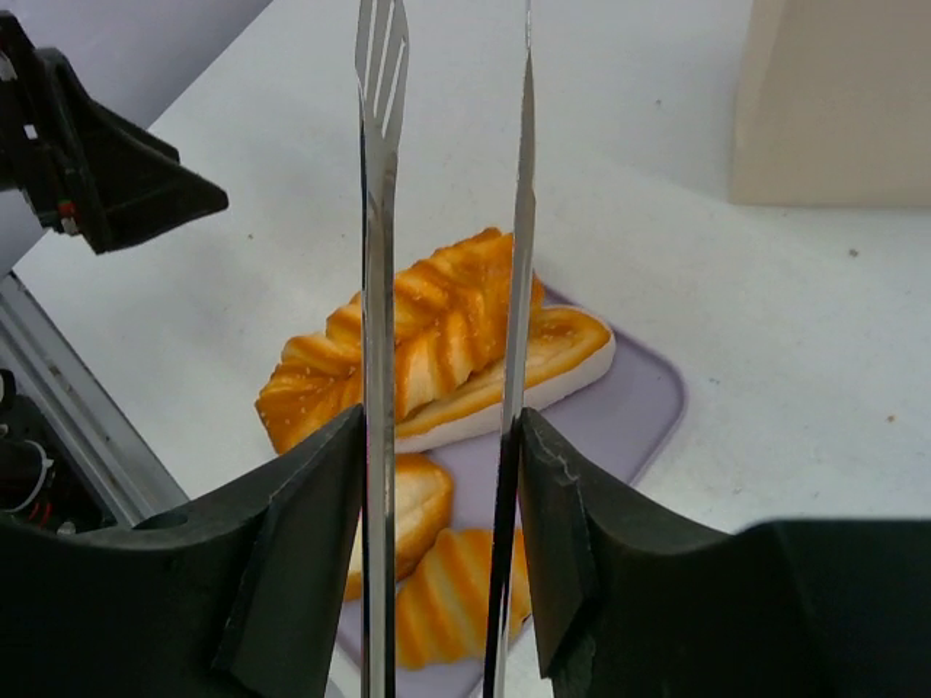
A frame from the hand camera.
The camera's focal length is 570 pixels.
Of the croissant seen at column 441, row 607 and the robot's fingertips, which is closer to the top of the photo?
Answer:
the robot's fingertips
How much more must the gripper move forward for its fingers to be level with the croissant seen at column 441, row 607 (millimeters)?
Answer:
22 millimeters
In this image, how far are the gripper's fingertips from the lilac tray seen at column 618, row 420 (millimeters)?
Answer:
291 millimeters
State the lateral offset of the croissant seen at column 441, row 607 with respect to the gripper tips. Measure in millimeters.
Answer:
left 9 millimeters
